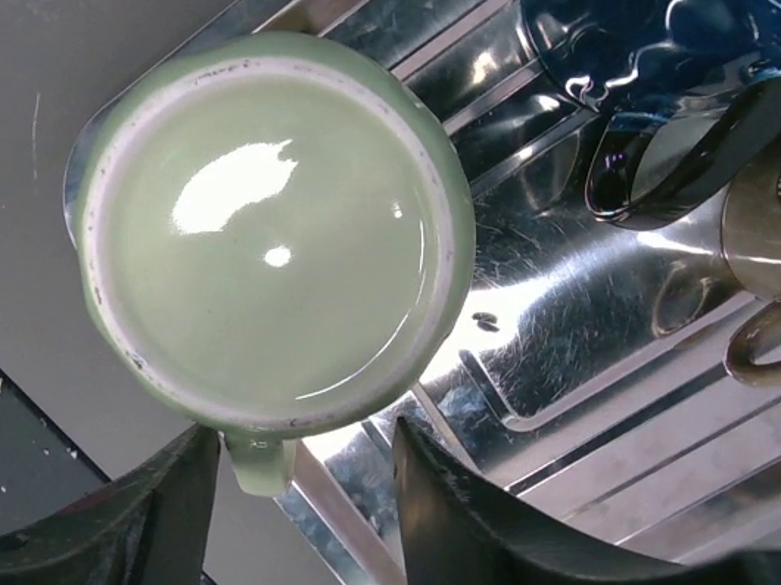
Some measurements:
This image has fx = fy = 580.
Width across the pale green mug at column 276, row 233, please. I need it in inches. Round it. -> 3
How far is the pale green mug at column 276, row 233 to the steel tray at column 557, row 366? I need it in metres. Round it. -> 0.14
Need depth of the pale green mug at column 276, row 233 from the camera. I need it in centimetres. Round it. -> 11
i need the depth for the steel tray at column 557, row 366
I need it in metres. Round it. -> 0.21
